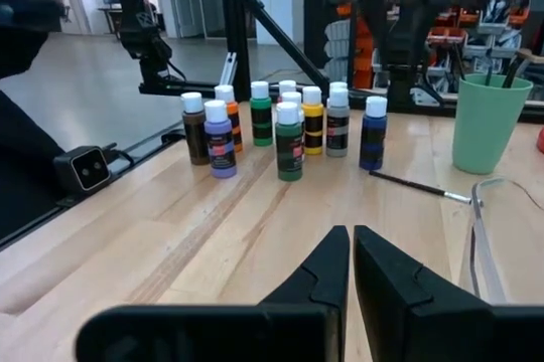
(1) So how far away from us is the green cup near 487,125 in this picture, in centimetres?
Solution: It's about 42.3 cm away.
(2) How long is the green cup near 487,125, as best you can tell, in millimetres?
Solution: It's about 138 mm long.
